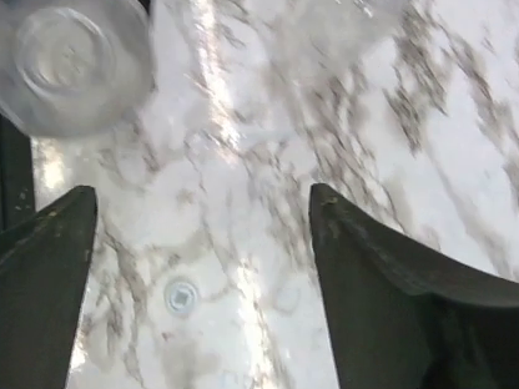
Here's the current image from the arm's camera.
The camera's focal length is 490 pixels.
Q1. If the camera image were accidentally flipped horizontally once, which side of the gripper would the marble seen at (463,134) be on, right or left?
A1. Left

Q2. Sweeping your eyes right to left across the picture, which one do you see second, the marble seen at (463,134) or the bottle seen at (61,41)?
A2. The bottle

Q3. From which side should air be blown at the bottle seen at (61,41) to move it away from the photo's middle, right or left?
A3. Right

